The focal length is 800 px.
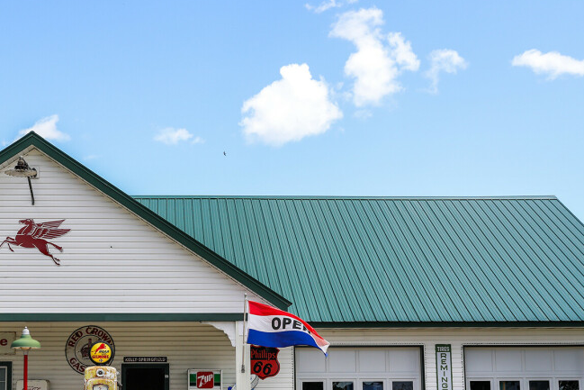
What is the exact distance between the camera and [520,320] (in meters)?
18.2

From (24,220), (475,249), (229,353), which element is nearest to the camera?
(24,220)

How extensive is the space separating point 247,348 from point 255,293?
102 cm

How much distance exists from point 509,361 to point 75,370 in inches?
390

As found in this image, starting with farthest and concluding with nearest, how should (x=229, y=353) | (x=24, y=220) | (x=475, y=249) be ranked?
(x=475, y=249), (x=229, y=353), (x=24, y=220)

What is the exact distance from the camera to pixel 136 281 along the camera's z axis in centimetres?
1441

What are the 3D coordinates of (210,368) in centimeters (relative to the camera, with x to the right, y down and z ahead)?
(-180, 382, 1733)

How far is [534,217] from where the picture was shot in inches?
905

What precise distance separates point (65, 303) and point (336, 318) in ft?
20.4

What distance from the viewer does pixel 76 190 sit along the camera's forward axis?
579 inches

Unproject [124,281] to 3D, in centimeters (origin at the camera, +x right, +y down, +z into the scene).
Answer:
(-306, 158, 1438)

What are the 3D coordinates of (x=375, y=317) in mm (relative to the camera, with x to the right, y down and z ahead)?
(1839, 2708, 17759)

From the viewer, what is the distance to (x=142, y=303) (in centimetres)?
1433

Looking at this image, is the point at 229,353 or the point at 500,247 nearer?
the point at 229,353

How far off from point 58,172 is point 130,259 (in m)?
2.17

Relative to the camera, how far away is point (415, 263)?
20.1m

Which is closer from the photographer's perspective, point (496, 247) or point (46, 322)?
point (46, 322)

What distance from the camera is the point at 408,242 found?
2109 centimetres

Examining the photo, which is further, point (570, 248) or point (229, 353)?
point (570, 248)

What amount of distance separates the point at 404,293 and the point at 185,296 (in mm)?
6232

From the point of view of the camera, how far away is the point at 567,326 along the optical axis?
60.8ft

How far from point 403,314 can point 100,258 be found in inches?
279

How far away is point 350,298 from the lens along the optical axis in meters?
18.4
